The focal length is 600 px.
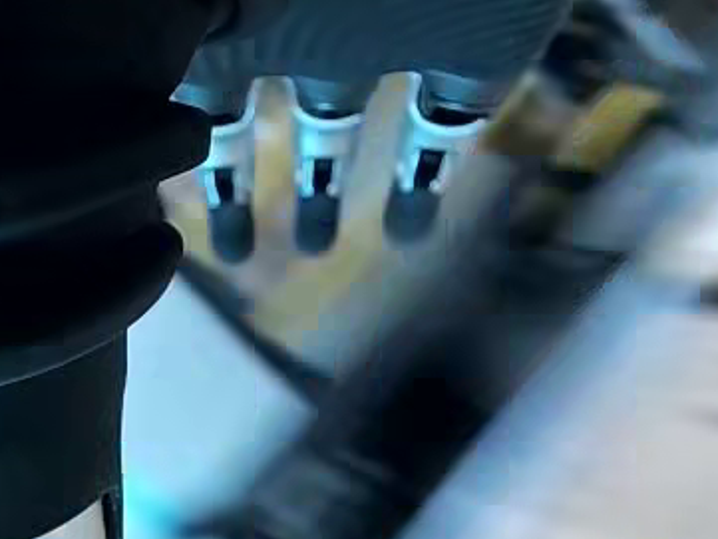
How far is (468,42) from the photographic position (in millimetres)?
96

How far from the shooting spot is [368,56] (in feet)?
0.311

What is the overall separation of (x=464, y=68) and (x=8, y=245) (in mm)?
78

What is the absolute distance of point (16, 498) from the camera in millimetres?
60

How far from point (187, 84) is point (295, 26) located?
33 mm

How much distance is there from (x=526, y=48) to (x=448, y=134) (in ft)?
0.152

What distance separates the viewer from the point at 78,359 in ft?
0.194

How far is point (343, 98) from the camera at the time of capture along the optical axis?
0.462 feet

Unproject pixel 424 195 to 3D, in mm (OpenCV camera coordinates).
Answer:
(17, -19, 168)

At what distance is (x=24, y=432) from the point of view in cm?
5.8

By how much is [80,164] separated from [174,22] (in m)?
0.017

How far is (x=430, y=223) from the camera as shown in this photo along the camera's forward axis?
7.00 inches

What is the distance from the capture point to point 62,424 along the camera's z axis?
61 mm

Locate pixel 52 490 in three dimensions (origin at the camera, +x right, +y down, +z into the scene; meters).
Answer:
(-0.035, 0.026, 0.063)

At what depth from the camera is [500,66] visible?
0.105 metres

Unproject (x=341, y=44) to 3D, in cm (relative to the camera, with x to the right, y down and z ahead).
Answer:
(-0.3, -3.3, 9.1)
